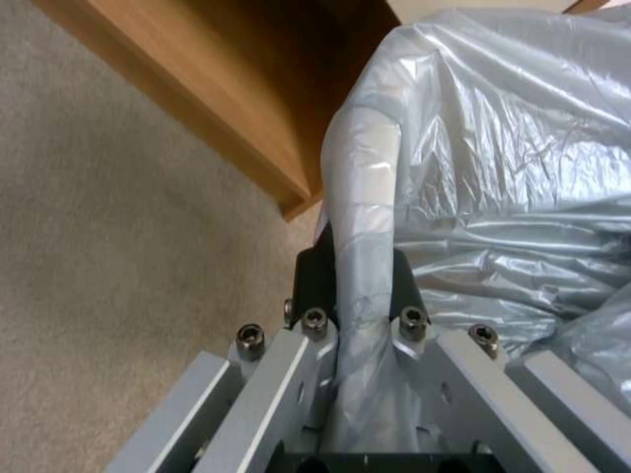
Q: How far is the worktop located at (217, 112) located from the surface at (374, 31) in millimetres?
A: 279 millimetres.
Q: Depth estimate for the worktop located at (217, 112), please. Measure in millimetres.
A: 372 millimetres.
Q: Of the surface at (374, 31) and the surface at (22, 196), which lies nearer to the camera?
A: The surface at (22, 196).
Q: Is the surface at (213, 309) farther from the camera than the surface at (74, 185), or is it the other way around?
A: The surface at (213, 309).
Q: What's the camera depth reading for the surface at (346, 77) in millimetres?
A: 511 millimetres.
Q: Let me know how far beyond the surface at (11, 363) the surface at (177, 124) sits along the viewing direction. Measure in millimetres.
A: 138 millimetres.
